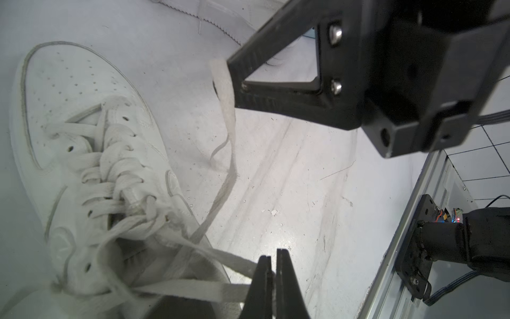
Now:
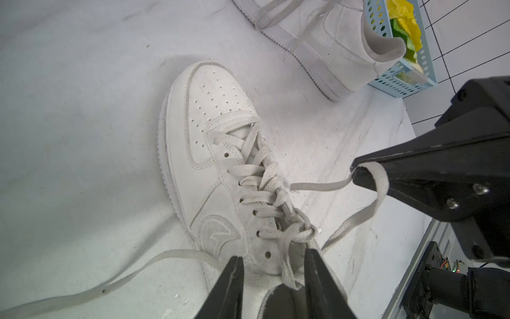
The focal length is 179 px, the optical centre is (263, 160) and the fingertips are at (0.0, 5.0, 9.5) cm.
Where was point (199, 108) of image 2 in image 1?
[38, 100]
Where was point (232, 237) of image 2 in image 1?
[70, 252]
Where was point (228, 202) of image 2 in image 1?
[71, 208]
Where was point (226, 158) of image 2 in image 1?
[69, 152]
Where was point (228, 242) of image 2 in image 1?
[69, 259]
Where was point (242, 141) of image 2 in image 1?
[93, 127]
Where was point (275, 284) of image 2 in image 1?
[110, 306]
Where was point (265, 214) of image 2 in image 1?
[97, 212]
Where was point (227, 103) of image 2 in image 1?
[76, 85]
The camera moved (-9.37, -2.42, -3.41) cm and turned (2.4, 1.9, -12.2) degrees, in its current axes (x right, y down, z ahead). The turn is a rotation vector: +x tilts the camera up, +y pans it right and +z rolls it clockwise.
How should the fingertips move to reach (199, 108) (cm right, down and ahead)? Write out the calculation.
In image 1: (38, 100)
Lens distortion: small
With the camera's turn undone = (38, 100) rotated by (-2.4, -1.9, 12.2) degrees = (44, 58)
Shift in x = 44 - 199 = -155 px
Pixels from centre = 44 - 263 = -219 px
Depth = (focal length · move right - pixels from centre · move ahead) / shift = (179 · (-9.37) - (-219) · (-3.41)) / (-155) = (-1677.23 - 746.79) / (-155) = -2424.02 / (-155) = 15.6 cm
Right of the camera ≈ -5.6 cm
Down from the camera ≈ -4.3 cm
From the fingertips = (right, down, depth) - fingertips = (-5.6, -4.3, 15.6) - (0.0, 5.0, 9.5) = (-5.6, -9.3, 6.1) cm
Between the fingers? no
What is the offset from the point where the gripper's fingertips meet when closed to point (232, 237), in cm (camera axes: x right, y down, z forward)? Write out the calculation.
In image 1: (70, 252)
Lens distortion: small
With the camera's turn undone = (70, 252) rotated by (-2.4, -1.9, 12.2) degrees = (36, 219)
Shift in x = 36 - 232 = -196 px
Pixels from centre = 36 - 263 = -227 px
Depth = (focal length · move right - pixels from centre · move ahead) / shift = (179 · (-9.37) - (-227) · (-3.41)) / (-196) = (-1677.23 - 774.07) / (-196) = -2451.3 / (-196) = 12.5 cm
Right of the camera ≈ -2.2 cm
Down from the camera ≈ 5.0 cm
From the fingertips = (right, down, depth) - fingertips = (-2.2, 5.0, 12.5) - (0.0, 5.0, 9.5) = (-2.2, 0.0, 3.0) cm
Between the fingers? no
